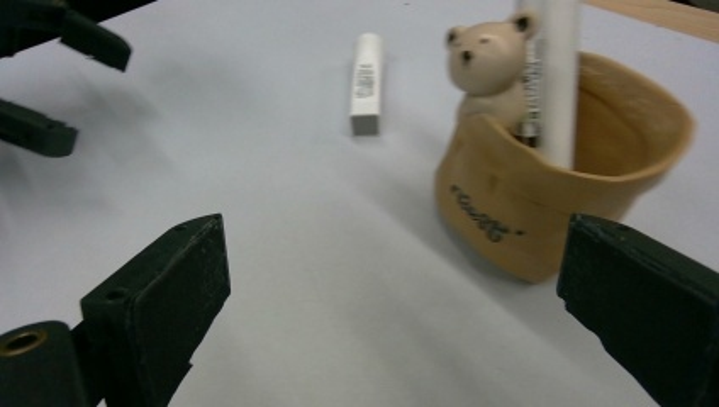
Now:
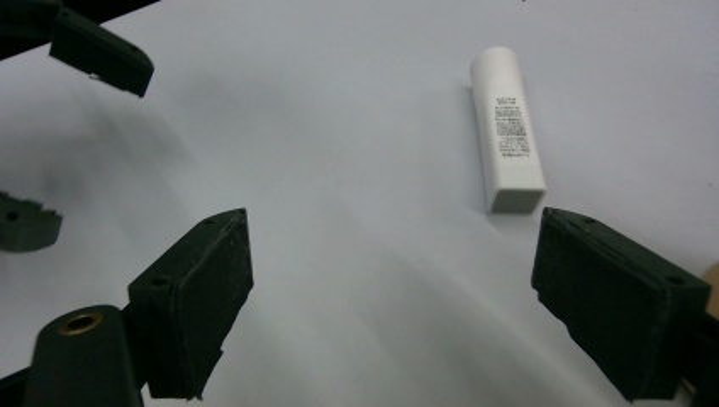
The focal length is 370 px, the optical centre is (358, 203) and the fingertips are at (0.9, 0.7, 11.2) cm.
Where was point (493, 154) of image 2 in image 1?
[351, 96]
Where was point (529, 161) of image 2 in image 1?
[372, 100]
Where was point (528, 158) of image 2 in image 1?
[372, 98]
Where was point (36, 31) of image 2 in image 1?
[50, 25]
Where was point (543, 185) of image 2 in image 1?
[377, 112]
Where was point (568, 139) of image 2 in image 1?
[415, 92]
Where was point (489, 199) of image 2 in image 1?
[350, 125]
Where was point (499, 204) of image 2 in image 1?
[355, 127]
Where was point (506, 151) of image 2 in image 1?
[359, 95]
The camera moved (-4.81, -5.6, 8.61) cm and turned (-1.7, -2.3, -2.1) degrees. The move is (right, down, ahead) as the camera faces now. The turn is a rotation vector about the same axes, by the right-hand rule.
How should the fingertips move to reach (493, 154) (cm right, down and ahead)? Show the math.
Match in image 1: (351, 96)
Lens distortion: small
With the camera's turn undone = (351, 96) rotated by (1.7, 2.3, 2.1) degrees = (370, 84)
Shift in x = 370 - 493 = -123 px
Pixels from centre = 370 - 358 = 12 px
Depth = (focal length * move right - pixels from centre * move ahead) / shift = (370 * (-4.81) - 12 * 8.61) / (-123) = (-1779.7 - 103.32) / (-123) = -1883.02 / (-123) = 15.3 cm
Right of the camera = (x - centre x) * depth / focal length = (493 - 358) * 15.3 / 370 = 5.6 cm
Down from the camera = (y - centre y) * depth / focal length = (154 - 203) * 15.3 / 370 = -2.0 cm
Offset = (right, down, depth) - fingertips = (5.6, -2.0, 15.3) - (0.9, 0.7, 11.2) = (4.7, -2.7, 4.1) cm
Would closing now pinch that exact spot? no
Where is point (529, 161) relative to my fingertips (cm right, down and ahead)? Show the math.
Match in image 1: (372, 100)
Lens distortion: small
With the camera's turn undone = (372, 100) rotated by (1.7, 2.3, 2.1) degrees = (391, 89)
Shift in x = 391 - 529 = -138 px
Pixels from centre = 391 - 358 = 33 px
Depth = (focal length * move right - pixels from centre * move ahead) / shift = (370 * (-4.81) - 33 * 8.61) / (-138) = (-1779.7 - 284.13) / (-138) = -2063.83 / (-138) = 15.0 cm
Right of the camera = (x - centre x) * depth / focal length = (529 - 358) * 15.0 / 370 = 6.9 cm
Down from the camera = (y - centre y) * depth / focal length = (161 - 203) * 15.0 / 370 = -1.7 cm
Offset = (right, down, depth) - fingertips = (6.9, -1.7, 15.0) - (0.9, 0.7, 11.2) = (6.0, -2.4, 3.8) cm
Would closing now pinch that exact spot? no
